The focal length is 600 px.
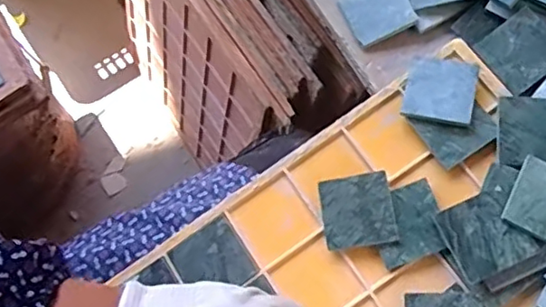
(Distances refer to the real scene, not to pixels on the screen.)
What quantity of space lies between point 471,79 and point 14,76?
1.335 ft

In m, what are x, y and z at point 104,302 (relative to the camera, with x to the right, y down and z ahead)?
(-0.099, 0.087, 0.365)

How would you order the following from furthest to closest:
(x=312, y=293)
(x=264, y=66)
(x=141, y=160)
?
(x=141, y=160) → (x=264, y=66) → (x=312, y=293)

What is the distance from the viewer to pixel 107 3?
1.00 m

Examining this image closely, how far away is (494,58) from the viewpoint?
43.8 centimetres

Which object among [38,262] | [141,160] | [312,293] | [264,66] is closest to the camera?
[38,262]

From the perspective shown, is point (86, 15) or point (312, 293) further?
point (86, 15)

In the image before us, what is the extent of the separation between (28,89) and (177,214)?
216mm

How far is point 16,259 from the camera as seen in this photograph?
346 mm

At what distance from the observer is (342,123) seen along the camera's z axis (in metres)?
0.45

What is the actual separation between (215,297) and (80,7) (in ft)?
2.50

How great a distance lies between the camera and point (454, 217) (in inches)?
15.65

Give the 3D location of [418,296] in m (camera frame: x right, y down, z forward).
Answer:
(0.096, 0.093, 0.400)

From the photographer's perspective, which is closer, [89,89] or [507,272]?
[507,272]

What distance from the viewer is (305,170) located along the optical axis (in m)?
0.44

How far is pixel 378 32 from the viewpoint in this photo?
45.3 centimetres

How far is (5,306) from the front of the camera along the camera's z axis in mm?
338

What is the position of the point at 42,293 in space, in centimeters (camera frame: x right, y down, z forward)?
(-12.9, 7.8, 34.8)

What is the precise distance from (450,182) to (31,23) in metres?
0.79

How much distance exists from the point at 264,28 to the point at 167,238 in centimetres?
27.4

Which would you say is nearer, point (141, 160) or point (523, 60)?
point (523, 60)

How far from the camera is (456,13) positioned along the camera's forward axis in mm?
453

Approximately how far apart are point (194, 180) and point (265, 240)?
9.3 cm
